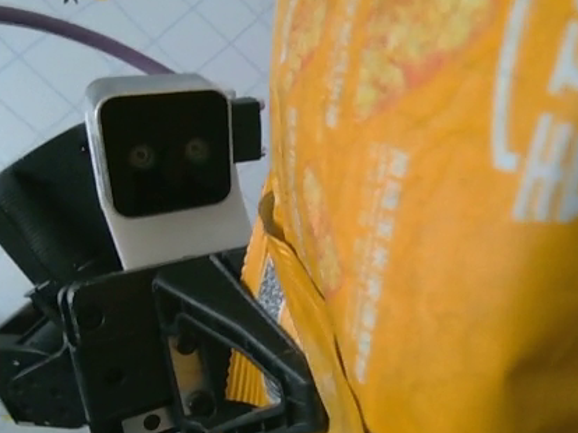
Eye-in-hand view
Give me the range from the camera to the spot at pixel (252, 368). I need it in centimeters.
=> 16 centimeters
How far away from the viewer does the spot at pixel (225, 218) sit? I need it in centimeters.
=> 21 centimeters
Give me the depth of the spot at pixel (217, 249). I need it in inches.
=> 8 inches
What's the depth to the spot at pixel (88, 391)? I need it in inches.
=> 7 inches
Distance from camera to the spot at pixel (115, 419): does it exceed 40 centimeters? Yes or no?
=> No
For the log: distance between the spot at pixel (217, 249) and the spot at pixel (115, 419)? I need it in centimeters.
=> 7 centimeters
